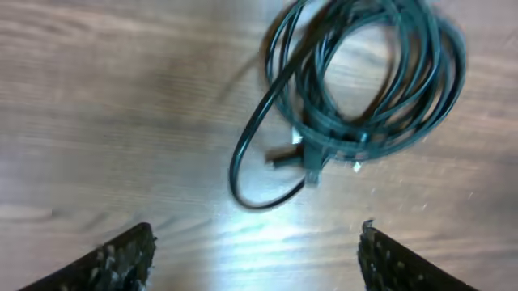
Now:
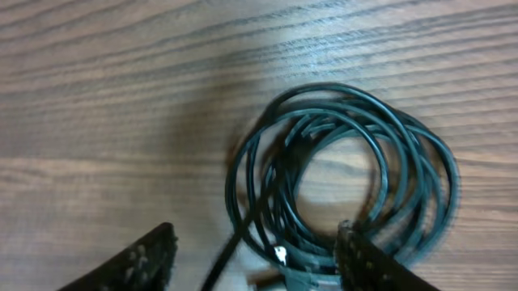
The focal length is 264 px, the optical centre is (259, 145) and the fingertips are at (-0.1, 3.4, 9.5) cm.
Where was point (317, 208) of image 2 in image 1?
[339, 92]
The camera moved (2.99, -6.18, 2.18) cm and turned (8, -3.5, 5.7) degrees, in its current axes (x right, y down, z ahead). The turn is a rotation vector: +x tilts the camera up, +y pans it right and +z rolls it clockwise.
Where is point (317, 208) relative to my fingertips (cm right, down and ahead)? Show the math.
Match in image 1: (339, 92)
Lens distortion: small
Without the rotation = (339, 92) rotated by (-8, 3.5, -5.7) degrees = (351, 120)
Shift in y = 120 - 208 = -88 px
Pixels from centre = 120 - 145 = -25 px
Depth = (focal length · move down - pixels from centre · move ahead) / shift = (264 · (-6.18) - (-25) · 2.18) / (-88) = (-1631.52 - (-54.5)) / (-88) = -1577.02 / (-88) = 17.9 cm
Right of the camera = (x - centre x) · depth / focal length = (317 - 259) · 17.9 / 264 = 3.9 cm
Down from the camera = (y - centre y) · depth / focal length = (208 - 145) · 17.9 / 264 = 4.3 cm
Offset = (right, down, depth) - fingertips = (3.9, 4.3, 17.9) - (-0.1, 3.4, 9.5) = (4.0, 0.9, 8.4) cm
Between the fingers? no
